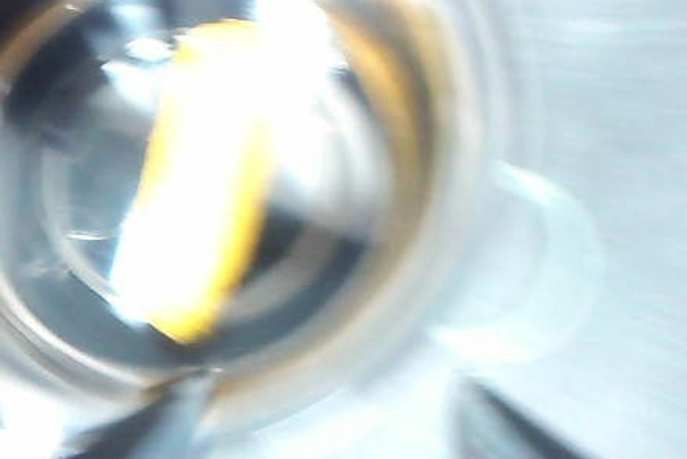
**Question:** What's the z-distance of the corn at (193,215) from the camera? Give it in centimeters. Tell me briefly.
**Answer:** The corn at (193,215) lies at roughly 30.2 centimeters from the camera.

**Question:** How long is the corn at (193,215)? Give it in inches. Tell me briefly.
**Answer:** Measured along its longest side, the corn at (193,215) is about 5.6 inches.

